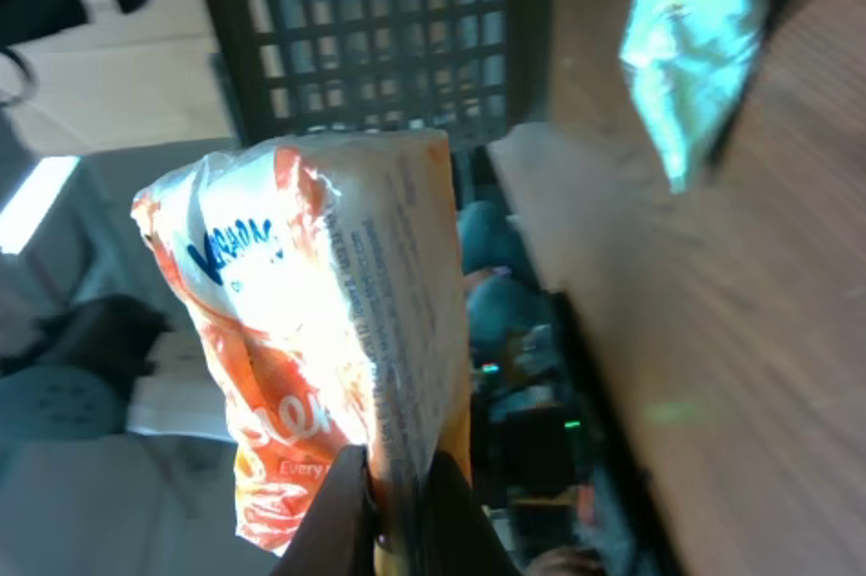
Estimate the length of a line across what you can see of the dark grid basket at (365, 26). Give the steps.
True size ≈ 23.1 cm
Edges: (221, 43), (507, 43)
Apparent size = 507 - 221 = 286 px
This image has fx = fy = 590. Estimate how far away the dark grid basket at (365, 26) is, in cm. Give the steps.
Distance = focal length × true size / apparent size = 590 × 23.1 / 286 = 47.7 cm
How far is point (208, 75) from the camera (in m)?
0.793
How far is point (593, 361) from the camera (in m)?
0.500
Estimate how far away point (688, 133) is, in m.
0.252
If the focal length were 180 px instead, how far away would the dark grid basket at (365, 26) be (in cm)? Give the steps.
Distance = focal length × true size / apparent size = 180 × 23.1 / 286 = 14.5 cm
